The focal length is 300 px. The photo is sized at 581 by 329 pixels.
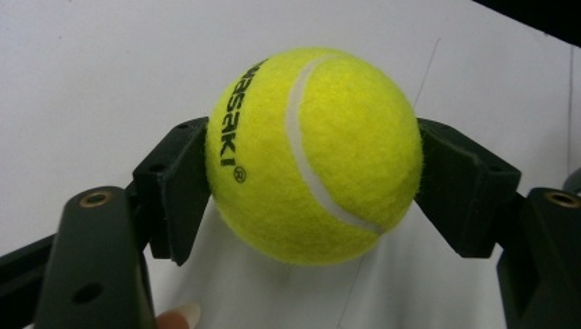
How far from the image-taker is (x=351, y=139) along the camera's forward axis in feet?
0.23

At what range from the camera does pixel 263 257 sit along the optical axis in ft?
0.38

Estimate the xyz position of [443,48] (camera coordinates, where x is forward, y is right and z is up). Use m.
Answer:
(0.195, 0.102, 0.076)

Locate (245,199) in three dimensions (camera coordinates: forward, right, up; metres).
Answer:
(0.078, -0.011, -0.009)

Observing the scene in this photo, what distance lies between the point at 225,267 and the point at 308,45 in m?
0.13

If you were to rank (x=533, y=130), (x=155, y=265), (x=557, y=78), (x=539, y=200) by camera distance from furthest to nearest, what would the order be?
(x=557, y=78)
(x=533, y=130)
(x=155, y=265)
(x=539, y=200)

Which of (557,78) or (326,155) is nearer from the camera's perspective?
(326,155)

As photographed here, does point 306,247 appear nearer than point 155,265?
Yes

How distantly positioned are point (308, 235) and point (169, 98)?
0.336ft

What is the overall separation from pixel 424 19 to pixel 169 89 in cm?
17.5

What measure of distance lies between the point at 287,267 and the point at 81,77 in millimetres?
127

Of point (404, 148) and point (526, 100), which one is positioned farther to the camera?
point (526, 100)

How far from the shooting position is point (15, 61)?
13.4 cm

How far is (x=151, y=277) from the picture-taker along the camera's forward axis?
0.10 m

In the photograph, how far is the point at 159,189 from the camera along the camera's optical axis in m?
0.07

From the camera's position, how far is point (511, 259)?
0.07 meters

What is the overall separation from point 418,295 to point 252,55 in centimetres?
14.1

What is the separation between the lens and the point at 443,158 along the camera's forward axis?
3.51 inches

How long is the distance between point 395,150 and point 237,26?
0.437 ft

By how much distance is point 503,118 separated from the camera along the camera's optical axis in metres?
0.18

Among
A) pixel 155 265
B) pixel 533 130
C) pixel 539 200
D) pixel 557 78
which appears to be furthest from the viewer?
pixel 557 78

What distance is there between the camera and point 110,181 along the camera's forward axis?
0.12 meters

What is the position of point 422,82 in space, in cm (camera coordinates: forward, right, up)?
(17.7, 8.0, 4.9)
